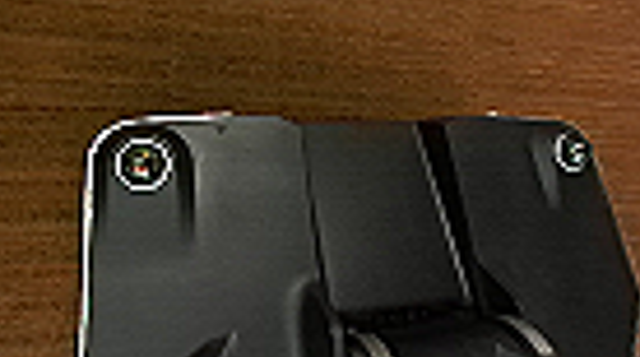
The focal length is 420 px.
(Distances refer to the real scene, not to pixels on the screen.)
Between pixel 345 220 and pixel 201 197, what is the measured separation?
0.568 ft

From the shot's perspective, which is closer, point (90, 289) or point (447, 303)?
point (90, 289)

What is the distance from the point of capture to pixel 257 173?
45.9cm

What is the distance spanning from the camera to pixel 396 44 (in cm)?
86.0

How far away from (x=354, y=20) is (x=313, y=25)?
0.088 m

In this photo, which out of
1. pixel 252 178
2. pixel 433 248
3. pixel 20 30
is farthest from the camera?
pixel 20 30

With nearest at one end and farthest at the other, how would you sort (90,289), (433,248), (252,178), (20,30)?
(90,289) < (252,178) < (433,248) < (20,30)

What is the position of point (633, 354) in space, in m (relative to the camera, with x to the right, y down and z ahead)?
(0.384, 0.217, 0.543)

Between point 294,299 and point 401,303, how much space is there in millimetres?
136

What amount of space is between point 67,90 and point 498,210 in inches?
26.70

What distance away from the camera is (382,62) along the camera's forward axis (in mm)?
854

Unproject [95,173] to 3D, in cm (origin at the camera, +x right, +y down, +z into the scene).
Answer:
(-22.4, -0.5, 40.8)

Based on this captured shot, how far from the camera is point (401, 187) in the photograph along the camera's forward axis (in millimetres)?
547

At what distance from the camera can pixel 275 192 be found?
1.504ft

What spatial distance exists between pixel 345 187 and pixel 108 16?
1.738ft

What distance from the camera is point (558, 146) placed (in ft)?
1.894

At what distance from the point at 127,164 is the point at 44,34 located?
0.439 m

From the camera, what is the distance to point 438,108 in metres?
0.724

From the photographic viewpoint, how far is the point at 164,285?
40.4 cm

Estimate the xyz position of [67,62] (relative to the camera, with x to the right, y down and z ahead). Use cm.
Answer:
(-42.3, -19.4, 68.2)

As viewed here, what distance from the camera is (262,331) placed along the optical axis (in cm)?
41.0

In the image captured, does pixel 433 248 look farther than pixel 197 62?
No
